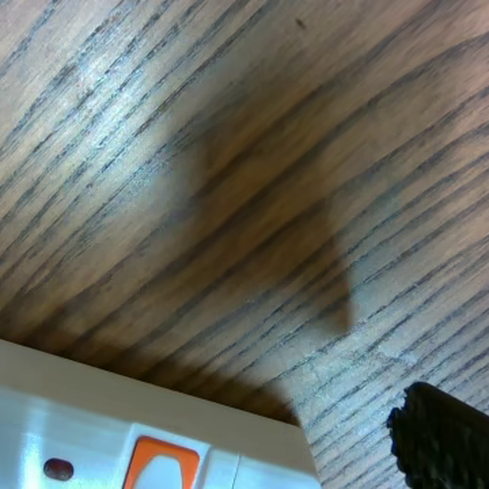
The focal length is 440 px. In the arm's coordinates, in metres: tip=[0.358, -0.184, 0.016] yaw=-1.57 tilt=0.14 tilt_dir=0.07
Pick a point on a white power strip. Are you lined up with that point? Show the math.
White power strip: at (129, 433)
Going straight down, the gripper lands at: (190, 349)
Offset right in the picture ≈ -0.013 m
Offset up in the picture ≈ -0.011 m
Picture right, in the arm's axes = (cos(yaw), sin(yaw)) = (cos(-1.57), sin(-1.57)) = (0.001, -1.000)
Picture up, in the arm's axes = (-sin(yaw), cos(yaw)) = (1.000, 0.001)
Move = offset right * picture right + offset up * picture up = -0.013 * (0.001, -1.000) + (-0.011) * (1.000, 0.001) = (-0.011, 0.013) m
New position = tip + move = (0.358, -0.184) + (-0.011, 0.013) = (0.347, -0.171) m
Length of the move = sqrt((-0.011)^2 + 0.013^2) = 0.017 m
Lined up (within 0.02 m)? 0.017 < 0.02, so yes
